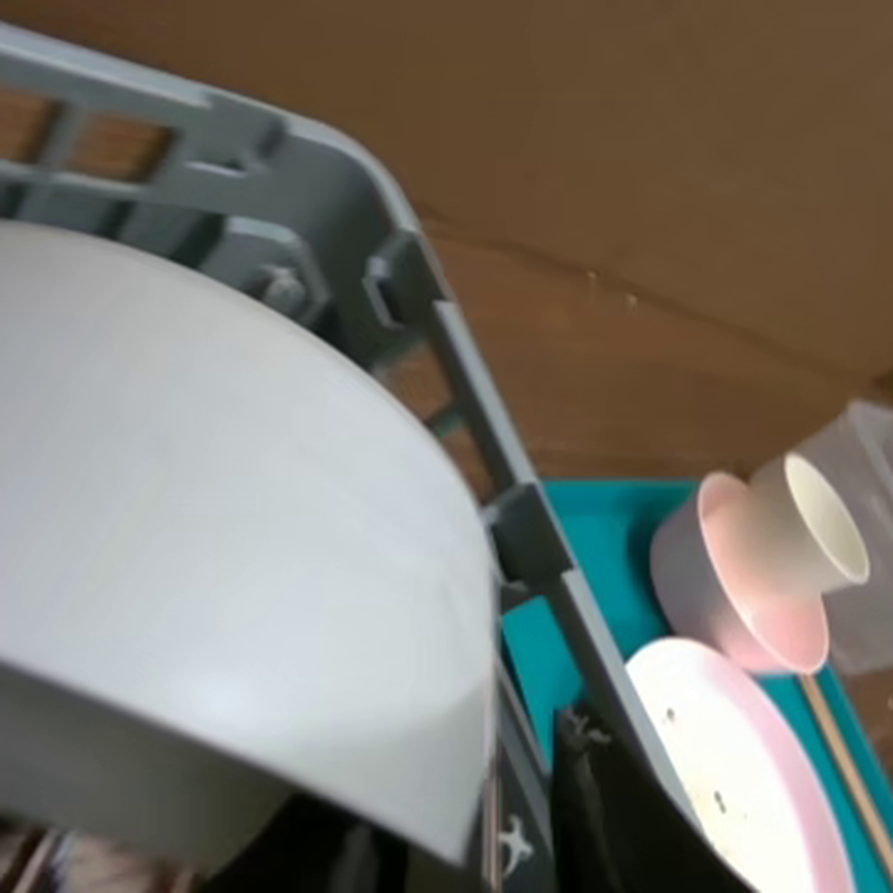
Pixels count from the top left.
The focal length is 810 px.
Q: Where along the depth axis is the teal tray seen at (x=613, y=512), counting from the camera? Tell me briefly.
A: Around 46 centimeters.
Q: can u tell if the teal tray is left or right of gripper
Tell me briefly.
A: Going by the photo, right.
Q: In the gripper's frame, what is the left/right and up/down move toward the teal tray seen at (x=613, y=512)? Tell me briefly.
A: You'd move 7 centimeters to the right and 16 centimeters down.
